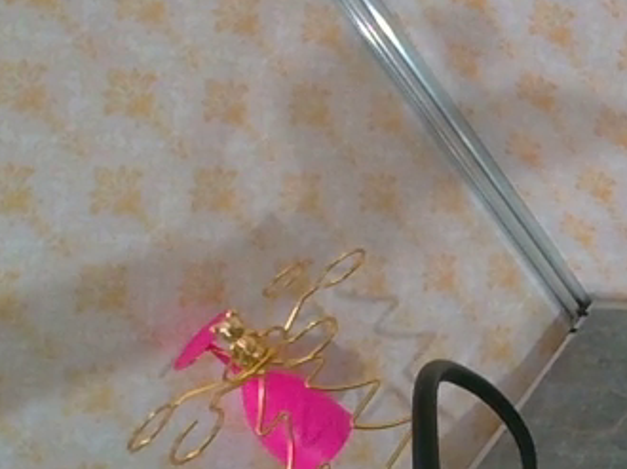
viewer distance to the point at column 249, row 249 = 0.791m.
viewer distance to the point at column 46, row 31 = 0.724m.
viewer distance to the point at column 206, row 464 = 0.767m.
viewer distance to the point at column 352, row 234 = 0.837m.
